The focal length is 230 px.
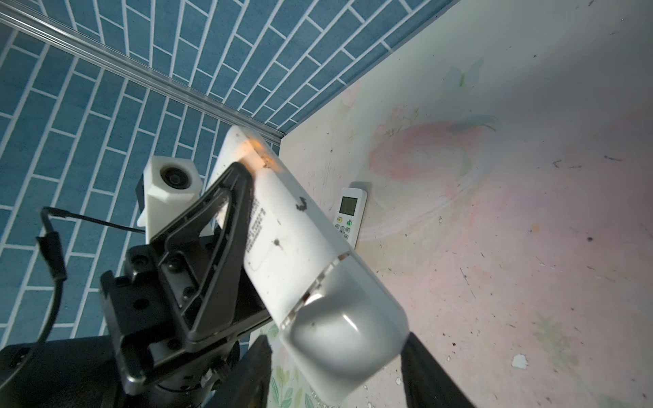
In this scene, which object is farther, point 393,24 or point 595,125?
point 393,24

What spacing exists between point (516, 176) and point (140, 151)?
0.713 meters

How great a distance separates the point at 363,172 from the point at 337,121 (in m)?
0.154

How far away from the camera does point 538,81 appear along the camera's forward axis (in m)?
0.224

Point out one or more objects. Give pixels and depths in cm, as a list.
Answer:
- remote control (350, 210): 37.2 cm

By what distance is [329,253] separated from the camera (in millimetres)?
94

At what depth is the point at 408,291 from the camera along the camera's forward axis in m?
0.282

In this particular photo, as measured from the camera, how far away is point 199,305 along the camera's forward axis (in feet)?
0.390

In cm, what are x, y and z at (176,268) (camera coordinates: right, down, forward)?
(-8.8, 2.9, 12.9)

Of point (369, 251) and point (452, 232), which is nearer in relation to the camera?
point (452, 232)

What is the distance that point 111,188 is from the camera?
504 millimetres

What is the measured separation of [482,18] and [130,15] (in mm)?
587

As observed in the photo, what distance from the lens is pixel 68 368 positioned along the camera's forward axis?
0.141 meters

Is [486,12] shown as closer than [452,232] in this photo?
No

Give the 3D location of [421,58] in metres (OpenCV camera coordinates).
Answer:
(0.133, -0.218, 0.345)

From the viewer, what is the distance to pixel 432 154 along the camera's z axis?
29.6 centimetres

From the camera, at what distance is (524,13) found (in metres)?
0.247

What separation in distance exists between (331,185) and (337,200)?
4.1 cm
